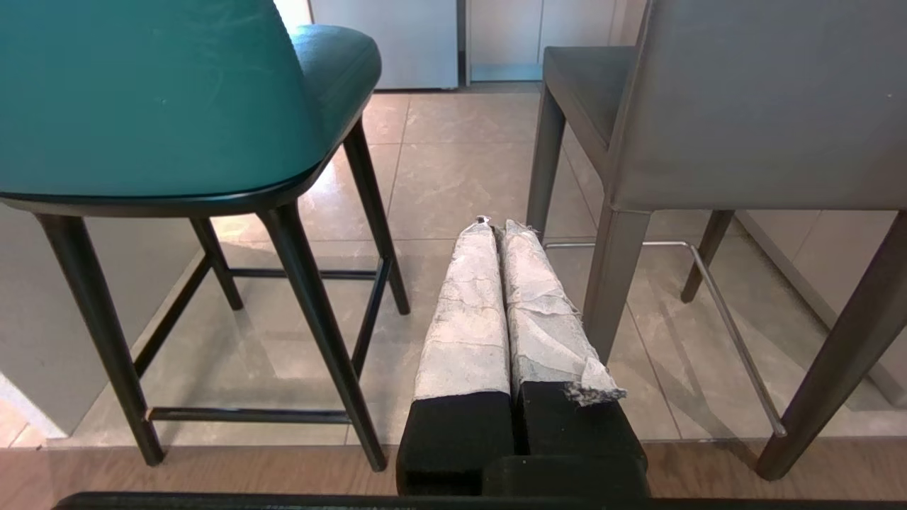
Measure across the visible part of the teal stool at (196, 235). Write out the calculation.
True span ≈ 52.2 cm
Opposite edges: (46, 235), (390, 235)
Span in pixels = 390 - 46 = 344 px
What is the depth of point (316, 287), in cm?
59.3
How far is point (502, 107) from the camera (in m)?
2.092
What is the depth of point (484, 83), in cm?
232.9
